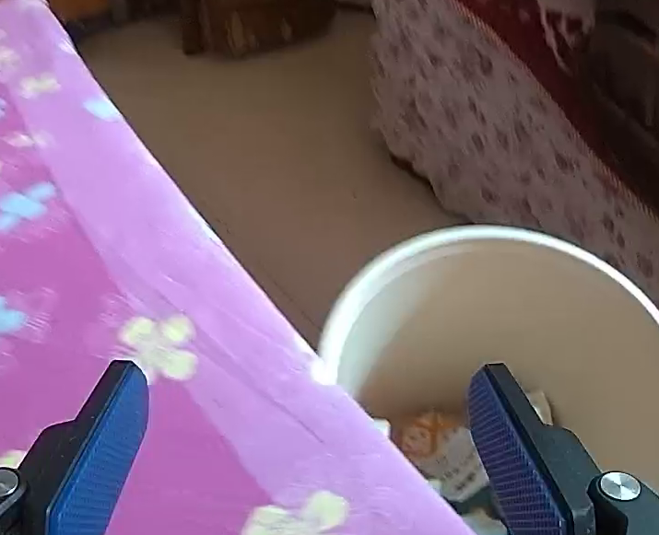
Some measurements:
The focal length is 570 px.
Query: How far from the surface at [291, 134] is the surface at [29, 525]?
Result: 113.2 centimeters
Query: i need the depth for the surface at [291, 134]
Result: 115.5 centimeters
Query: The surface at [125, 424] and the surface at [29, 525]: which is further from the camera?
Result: the surface at [125, 424]
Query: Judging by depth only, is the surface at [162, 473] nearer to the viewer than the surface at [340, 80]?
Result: yes
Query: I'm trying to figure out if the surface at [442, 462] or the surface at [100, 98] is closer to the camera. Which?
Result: the surface at [100, 98]
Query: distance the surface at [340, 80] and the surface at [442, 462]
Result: 102.6 centimeters
